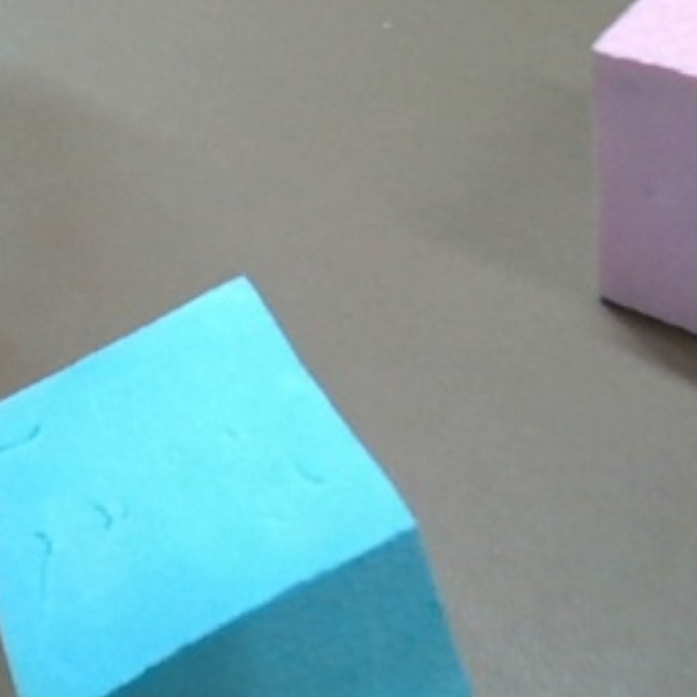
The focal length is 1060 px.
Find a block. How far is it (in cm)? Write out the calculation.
Pixel: (206, 569)
Opposite edges: (12, 672), (383, 474)
Span in the image = sqrt((383 - 12)^2 + (672 - 474)^2) = 421 px
Actual span ≈ 6.0 cm
Distance from the camera = focal length * actual span / span in the image = 1060 * 6.0 / 421 = 15.1 cm
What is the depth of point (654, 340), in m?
0.23
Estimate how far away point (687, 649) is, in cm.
18.6
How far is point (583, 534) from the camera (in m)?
0.21
